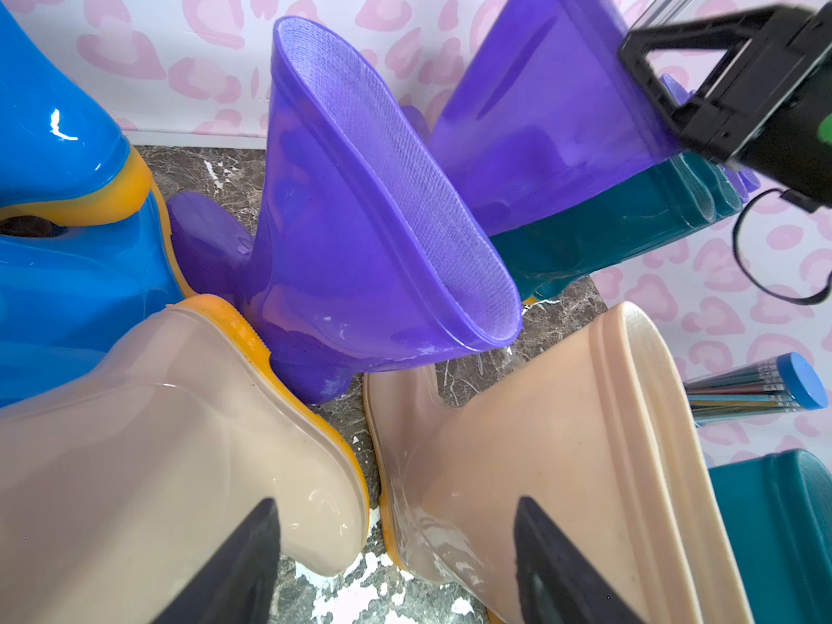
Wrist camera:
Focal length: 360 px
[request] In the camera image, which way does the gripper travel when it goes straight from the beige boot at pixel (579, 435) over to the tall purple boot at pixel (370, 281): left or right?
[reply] Left
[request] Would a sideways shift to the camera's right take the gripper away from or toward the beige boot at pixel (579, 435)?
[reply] Toward
